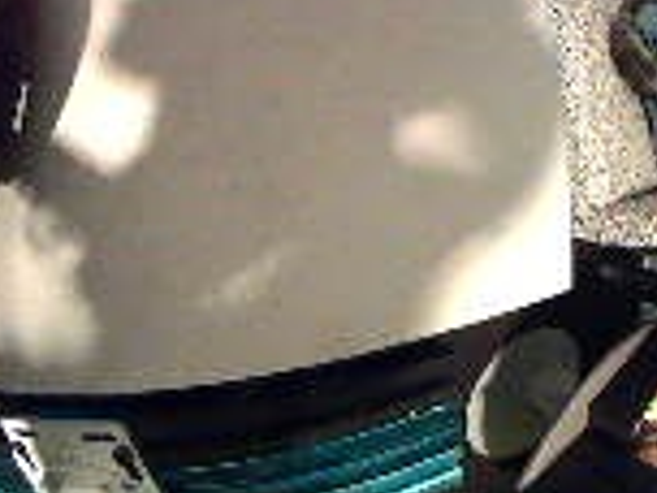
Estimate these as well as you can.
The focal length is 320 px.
Operator: Give the 3D distance separating the spot at [533, 486] and the spot at [347, 421].
Robot: 73.2 centimetres
Operator: What's the distance from my viewpoint to the spot at [538, 88]?
Robot: 16.0 centimetres
Operator: Give me the range from the camera to the spot at [386, 23].
Robot: 14.3 centimetres
Operator: Depth estimate for the spot at [477, 244], please.
Robot: 16.8 centimetres
